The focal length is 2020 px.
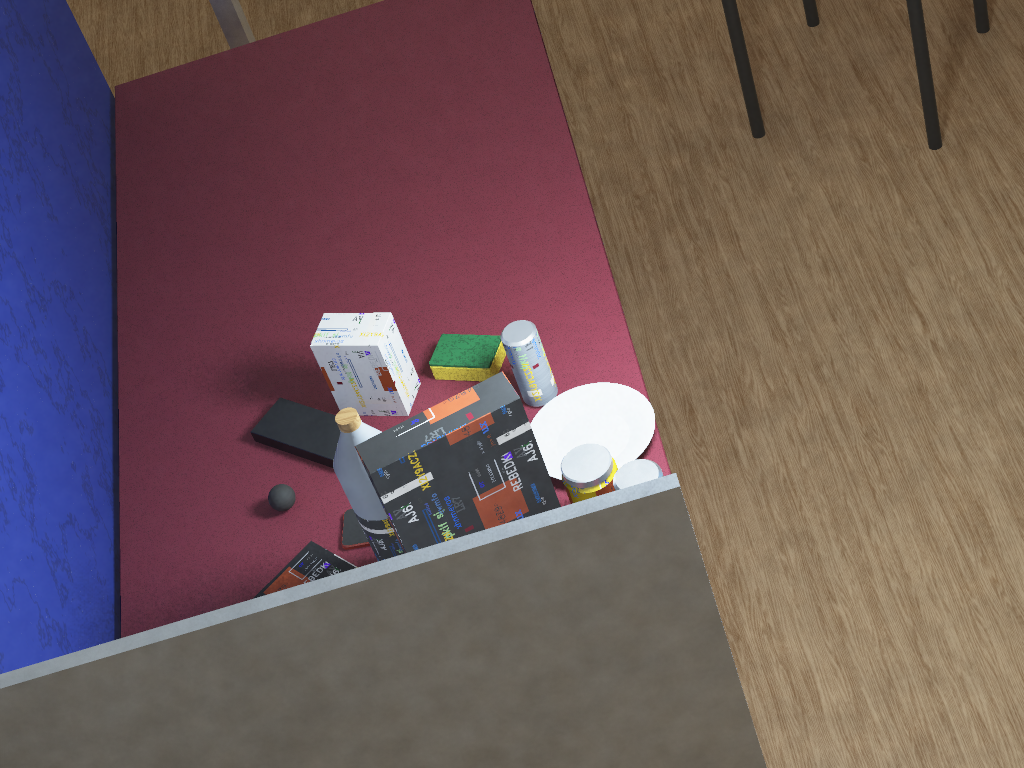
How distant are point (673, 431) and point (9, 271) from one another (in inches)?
52.58

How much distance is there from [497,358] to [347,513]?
0.333m

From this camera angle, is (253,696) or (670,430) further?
(670,430)

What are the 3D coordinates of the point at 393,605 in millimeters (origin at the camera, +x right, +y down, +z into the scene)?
(-126, 235, 2135)

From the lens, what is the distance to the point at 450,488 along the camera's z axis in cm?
257.0

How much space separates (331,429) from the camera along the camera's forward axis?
2991 millimetres

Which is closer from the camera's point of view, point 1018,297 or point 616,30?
point 1018,297

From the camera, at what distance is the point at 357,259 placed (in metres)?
3.291

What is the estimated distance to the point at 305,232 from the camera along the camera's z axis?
11.080 feet

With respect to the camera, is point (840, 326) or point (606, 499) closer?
point (606, 499)

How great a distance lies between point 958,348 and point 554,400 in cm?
107.3

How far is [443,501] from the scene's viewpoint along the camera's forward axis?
257.9cm

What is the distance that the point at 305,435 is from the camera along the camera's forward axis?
2997 millimetres

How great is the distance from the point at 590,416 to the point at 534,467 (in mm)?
306

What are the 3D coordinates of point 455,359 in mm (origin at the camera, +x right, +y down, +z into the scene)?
(-84, -37, 3007)

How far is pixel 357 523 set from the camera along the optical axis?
112.70 inches

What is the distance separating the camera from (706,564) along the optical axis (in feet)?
11.403
